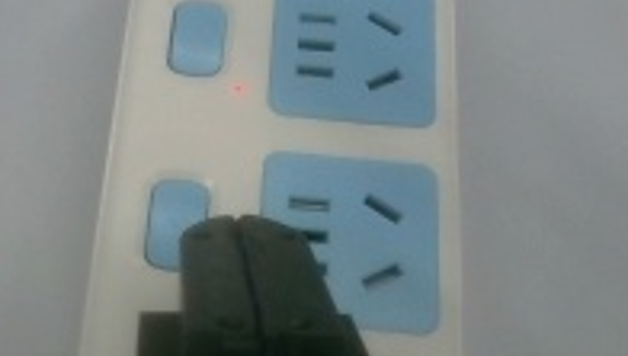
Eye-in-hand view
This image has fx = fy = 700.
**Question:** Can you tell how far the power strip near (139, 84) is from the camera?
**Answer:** 144 mm.

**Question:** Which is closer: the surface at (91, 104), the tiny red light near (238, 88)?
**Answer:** The tiny red light near (238, 88).

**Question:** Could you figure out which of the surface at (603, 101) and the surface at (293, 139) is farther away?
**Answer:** The surface at (603, 101).

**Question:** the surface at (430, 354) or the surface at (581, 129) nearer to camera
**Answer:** The surface at (430, 354).

